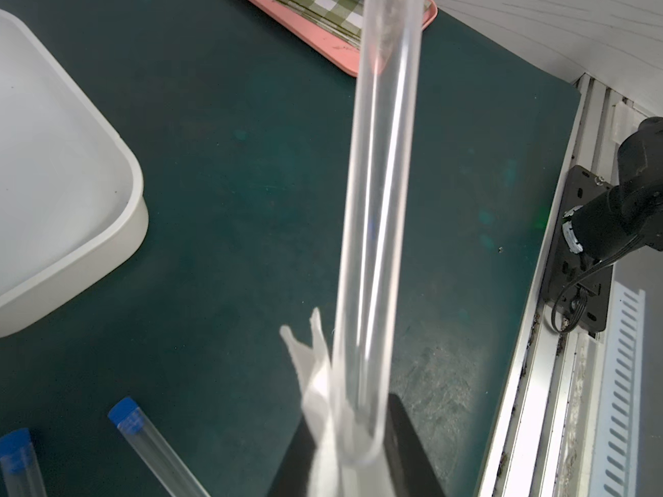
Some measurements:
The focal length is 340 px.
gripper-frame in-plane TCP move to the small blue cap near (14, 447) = Left: 21.1 centimeters / down: 12.3 centimeters
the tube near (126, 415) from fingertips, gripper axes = Left: 15.4 centimeters / down: 12.4 centimeters / forward: 9.0 centimeters
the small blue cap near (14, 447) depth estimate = 21.3 centimeters
